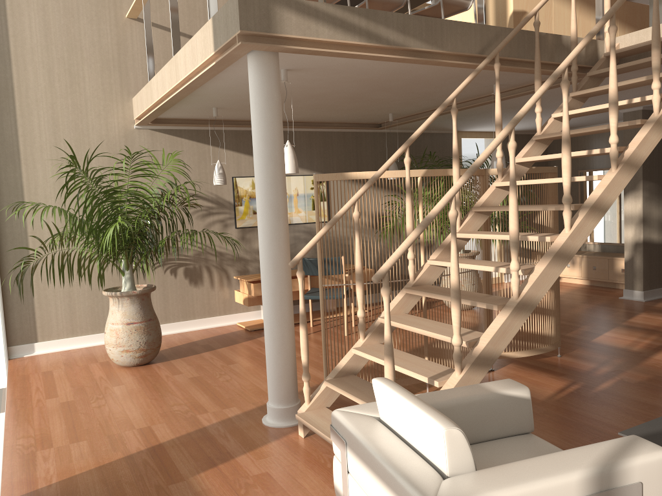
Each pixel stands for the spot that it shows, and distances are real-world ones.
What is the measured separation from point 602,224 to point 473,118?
309 cm

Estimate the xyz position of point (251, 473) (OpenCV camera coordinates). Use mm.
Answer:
(-434, 1225, 3117)

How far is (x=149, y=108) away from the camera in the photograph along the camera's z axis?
5717 mm

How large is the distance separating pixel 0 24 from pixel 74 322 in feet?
10.3

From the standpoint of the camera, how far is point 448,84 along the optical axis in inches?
210

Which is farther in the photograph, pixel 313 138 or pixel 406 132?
pixel 406 132

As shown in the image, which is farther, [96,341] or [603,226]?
[603,226]

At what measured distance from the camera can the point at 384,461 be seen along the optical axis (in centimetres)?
192

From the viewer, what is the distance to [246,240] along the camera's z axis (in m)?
7.11

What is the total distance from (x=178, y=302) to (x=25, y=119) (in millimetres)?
2529

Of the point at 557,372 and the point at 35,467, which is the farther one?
the point at 557,372

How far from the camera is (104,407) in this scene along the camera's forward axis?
428cm

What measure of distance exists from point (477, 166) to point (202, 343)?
4.14 metres

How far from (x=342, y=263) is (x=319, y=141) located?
6.89ft

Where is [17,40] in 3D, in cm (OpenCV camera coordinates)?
(-319, -211, 583)

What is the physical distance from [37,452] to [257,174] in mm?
2196

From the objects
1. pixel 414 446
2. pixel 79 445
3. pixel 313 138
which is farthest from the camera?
pixel 313 138

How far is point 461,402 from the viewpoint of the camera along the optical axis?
245cm

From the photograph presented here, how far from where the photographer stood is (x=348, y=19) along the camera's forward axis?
3709 mm

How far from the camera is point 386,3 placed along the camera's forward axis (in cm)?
498

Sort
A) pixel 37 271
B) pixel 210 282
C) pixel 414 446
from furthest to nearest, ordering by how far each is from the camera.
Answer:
pixel 210 282
pixel 37 271
pixel 414 446

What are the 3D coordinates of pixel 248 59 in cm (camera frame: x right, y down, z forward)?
(-52, -119, 363)

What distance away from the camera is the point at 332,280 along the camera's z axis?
685cm
